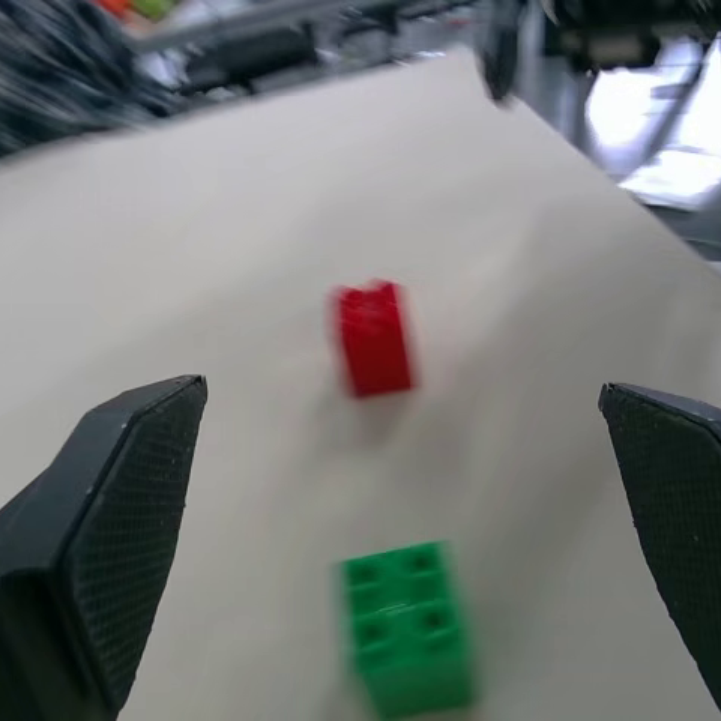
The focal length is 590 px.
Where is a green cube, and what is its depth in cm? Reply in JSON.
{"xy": [403, 630], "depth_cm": 14.9}
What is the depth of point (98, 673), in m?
0.064
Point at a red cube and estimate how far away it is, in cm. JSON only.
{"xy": [374, 340], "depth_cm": 25.7}
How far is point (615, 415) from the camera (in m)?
0.100
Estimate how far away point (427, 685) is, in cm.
15.0
